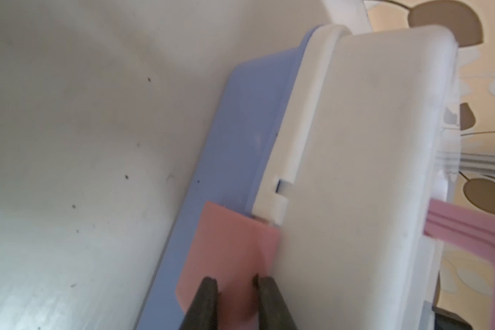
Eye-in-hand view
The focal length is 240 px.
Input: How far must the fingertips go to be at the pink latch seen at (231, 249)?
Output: 0.018 m
